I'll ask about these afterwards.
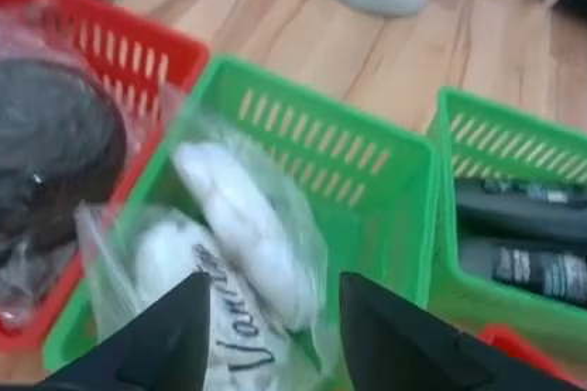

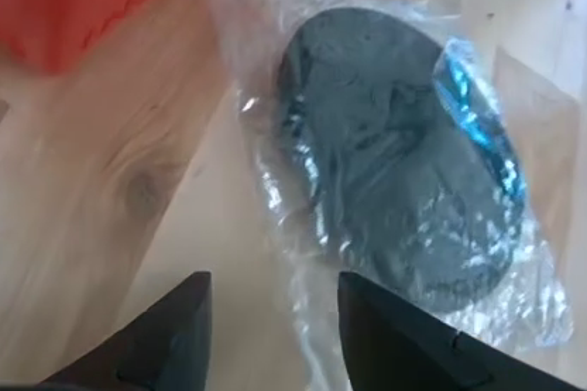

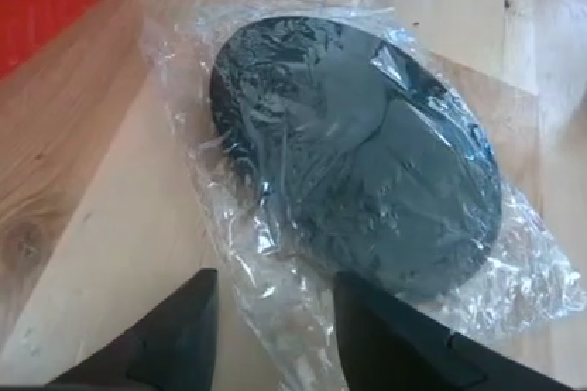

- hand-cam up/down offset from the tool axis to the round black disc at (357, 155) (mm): 27 up
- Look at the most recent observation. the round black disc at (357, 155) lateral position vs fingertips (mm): 21 to the right
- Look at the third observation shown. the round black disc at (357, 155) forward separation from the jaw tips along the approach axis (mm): 23
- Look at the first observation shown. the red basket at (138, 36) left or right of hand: left
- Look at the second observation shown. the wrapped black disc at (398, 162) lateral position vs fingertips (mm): 37 to the right
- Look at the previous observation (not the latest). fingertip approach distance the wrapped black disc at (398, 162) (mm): 36
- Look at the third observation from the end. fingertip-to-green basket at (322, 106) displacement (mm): 28 to the right, 28 up, 119 forward
